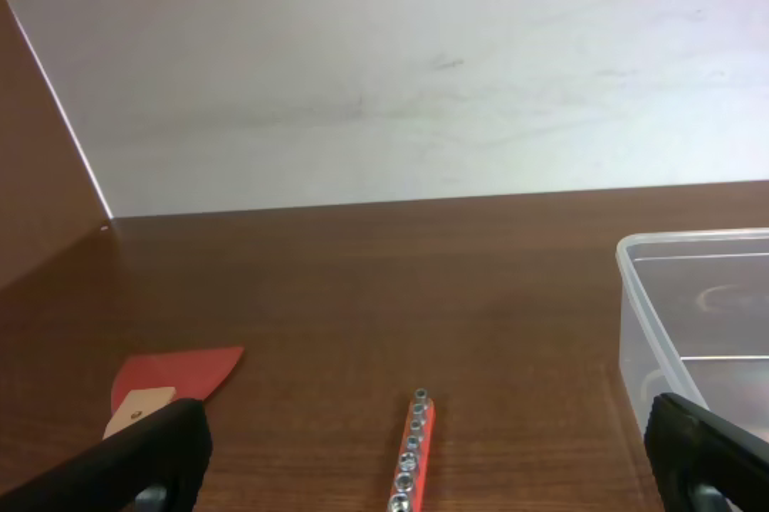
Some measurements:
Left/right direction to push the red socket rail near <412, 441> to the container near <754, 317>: right.
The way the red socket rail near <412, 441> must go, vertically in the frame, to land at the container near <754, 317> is up.
